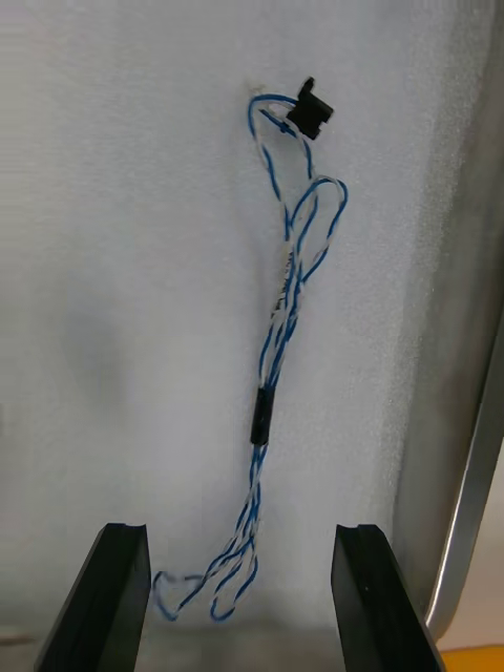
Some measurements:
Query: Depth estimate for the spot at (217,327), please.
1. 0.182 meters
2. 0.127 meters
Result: 2
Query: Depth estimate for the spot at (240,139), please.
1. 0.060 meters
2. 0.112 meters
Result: 2
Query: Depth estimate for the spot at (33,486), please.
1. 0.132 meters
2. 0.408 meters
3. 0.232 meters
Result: 1
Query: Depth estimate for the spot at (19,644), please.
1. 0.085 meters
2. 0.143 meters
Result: 2
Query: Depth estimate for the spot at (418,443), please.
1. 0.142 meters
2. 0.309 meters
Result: 1
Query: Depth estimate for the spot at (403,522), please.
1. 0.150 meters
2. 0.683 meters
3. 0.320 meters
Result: 1
